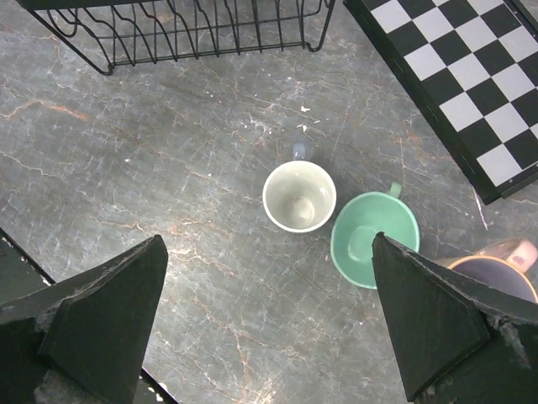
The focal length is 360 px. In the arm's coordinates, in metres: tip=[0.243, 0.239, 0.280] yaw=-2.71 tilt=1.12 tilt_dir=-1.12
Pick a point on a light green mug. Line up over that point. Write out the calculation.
Light green mug: at (374, 214)
Going straight down, the gripper lands at: (280, 272)
Error right in the picture: about 0.103 m
Error up in the picture: about 0.059 m
Picture right, in the arm's axes = (cos(yaw), sin(yaw)) = (cos(-2.71), sin(-2.71)) = (-0.908, -0.418)
Picture up, in the arm's axes = (-sin(yaw), cos(yaw)) = (0.418, -0.908)
Move = error right * picture right + error up * picture up = 0.103 * (-0.908, -0.418) + 0.059 * (0.418, -0.908) = (-0.069, -0.097) m
Goal = tip + move = (0.243, 0.239) + (-0.069, -0.097) = (0.174, 0.142) m
Distance to move = sqrt((-0.069)^2 + (-0.097)^2) = 0.119 m
Lined up to begin with (within 0.02 m)? 0.119 >= 0.02, so no
